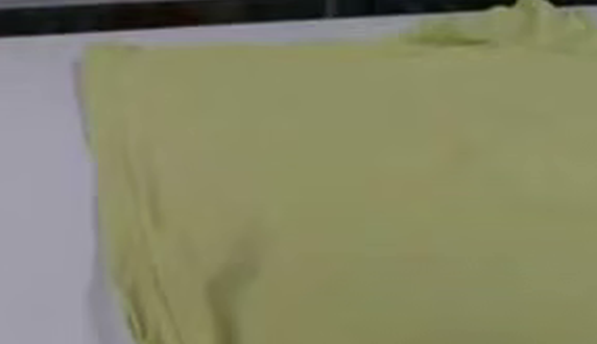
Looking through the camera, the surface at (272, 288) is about 11.6 in away.
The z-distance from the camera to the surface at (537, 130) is 18.4 in.
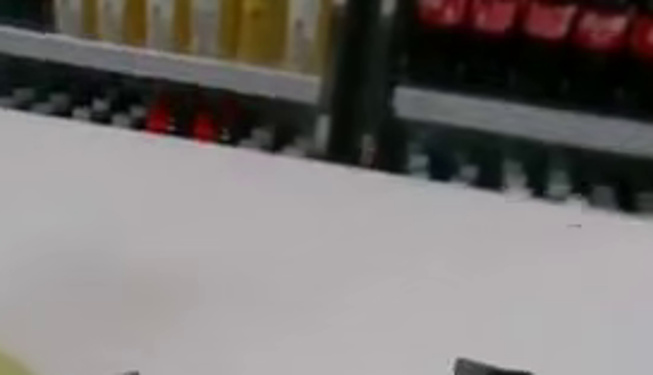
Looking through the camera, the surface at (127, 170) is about 23.6 in away.
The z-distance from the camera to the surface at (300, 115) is 54.3 in.
